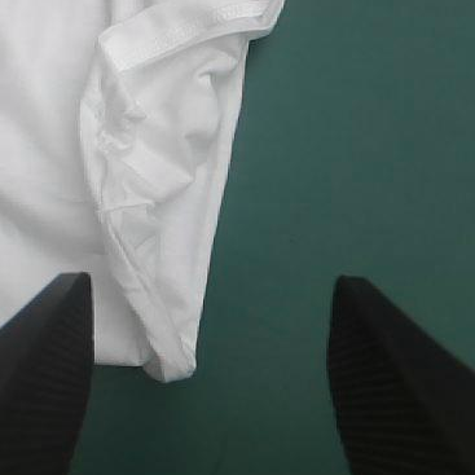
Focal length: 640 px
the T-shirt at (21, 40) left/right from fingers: left by 9.9 centimeters
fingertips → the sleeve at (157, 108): 21.9 centimeters
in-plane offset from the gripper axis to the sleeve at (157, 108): left by 2.7 centimeters; down by 2.3 centimeters
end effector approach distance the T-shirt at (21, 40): 23.2 centimeters
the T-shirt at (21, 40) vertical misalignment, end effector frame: up by 0.9 centimeters
